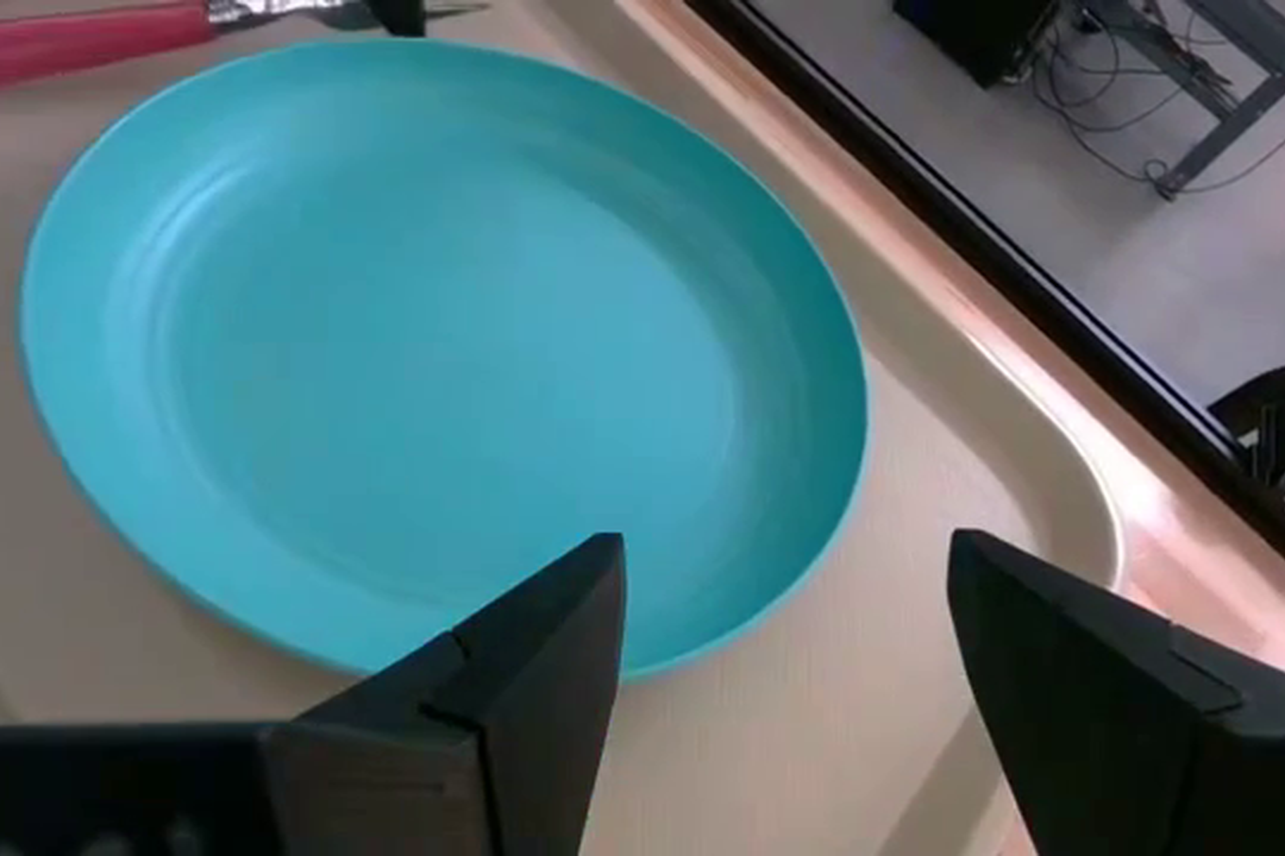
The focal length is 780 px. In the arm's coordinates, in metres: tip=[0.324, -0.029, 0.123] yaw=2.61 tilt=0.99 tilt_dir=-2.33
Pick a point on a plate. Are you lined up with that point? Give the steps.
Plate: pixel (424, 334)
Where the gripper would land if lowered straight down: (602, 752)
Error right in the picture ≈ -0.075 m
Error up in the picture ≈ 0.125 m
Picture right, in the arm's axes = (cos(yaw), sin(yaw)) = (cos(2.61), sin(2.61)) = (-0.862, 0.507)
Picture up, in the arm's axes = (-sin(yaw), cos(yaw)) = (-0.507, -0.862)
Move = error right * picture right + error up * picture up = -0.075 * (-0.862, 0.507) + 0.125 * (-0.507, -0.862) = (0.001, -0.146) m
Goal = tip + move = (0.324, -0.029) + (0.001, -0.146) = (0.325, -0.175) m
Distance to move = sqrt(0.001^2 + (-0.146)^2) = 0.146 m
Lined up (within 0.02 m)? 0.146 >= 0.02, so no
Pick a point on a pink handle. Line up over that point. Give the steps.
Pink handle: pixel (67, 48)
Where the gripper would land if lowered straight down: (602, 752)
Error right in the picture ≈ -0.201 m
Error up in the picture ≈ 0.194 m
Picture right, in the arm's axes = (cos(yaw), sin(yaw)) = (cos(2.61), sin(2.61)) = (-0.862, 0.507)
Picture up, in the arm's axes = (-sin(yaw), cos(yaw)) = (-0.507, -0.862)
Move = error right * picture right + error up * picture up = -0.201 * (-0.862, 0.507) + 0.194 * (-0.507, -0.862) = (0.075, -0.269) m
Goal = tip + move = (0.324, -0.029) + (0.075, -0.269) = (0.399, -0.298) m
Distance to move = sqrt(0.075^2 + (-0.269)^2) = 0.279 m
Already lined up (within 0.02 m)? 0.279 >= 0.02, so no
